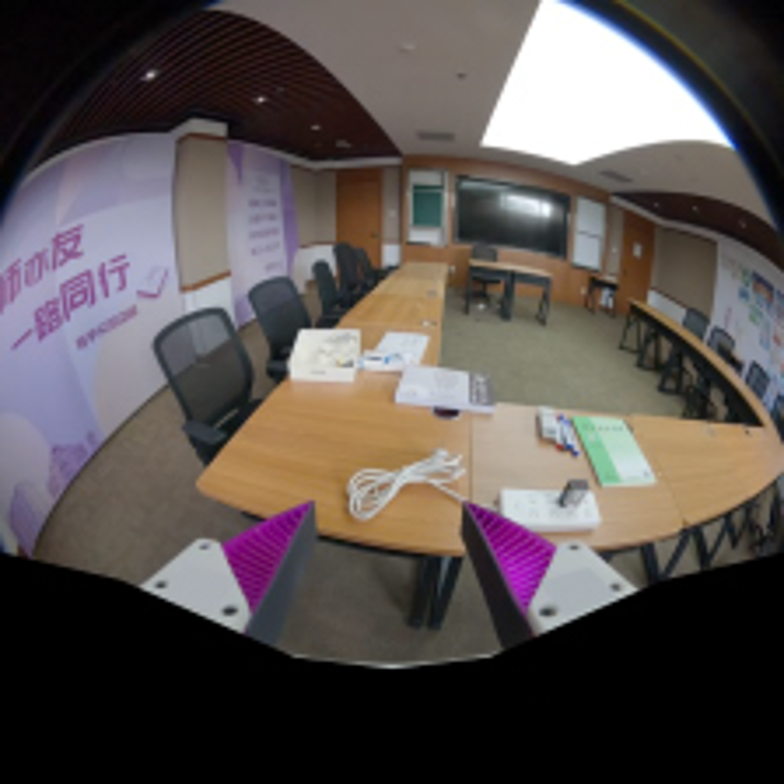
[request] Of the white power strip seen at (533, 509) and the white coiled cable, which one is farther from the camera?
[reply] The white coiled cable
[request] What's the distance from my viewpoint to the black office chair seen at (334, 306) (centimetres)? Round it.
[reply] About 241 cm
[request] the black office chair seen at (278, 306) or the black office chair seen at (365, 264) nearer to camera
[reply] The black office chair seen at (278, 306)
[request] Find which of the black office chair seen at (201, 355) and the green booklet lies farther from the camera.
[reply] The black office chair
